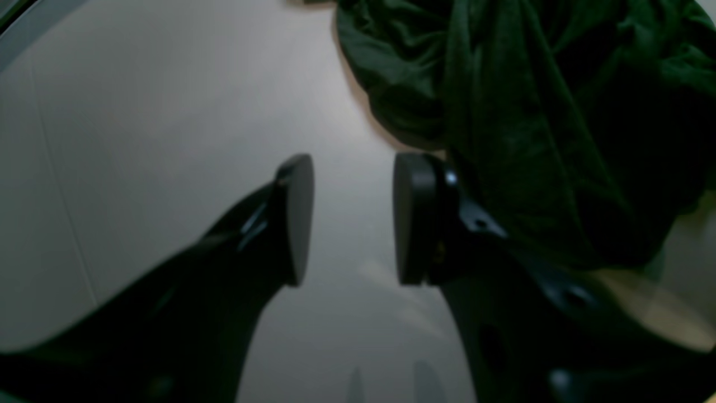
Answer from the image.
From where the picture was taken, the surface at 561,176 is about seventeen centimetres away.
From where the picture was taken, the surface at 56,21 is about thirty-two centimetres away.
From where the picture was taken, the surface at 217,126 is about twenty-four centimetres away.
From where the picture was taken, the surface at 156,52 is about twenty-eight centimetres away.
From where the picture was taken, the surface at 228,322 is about seven centimetres away.
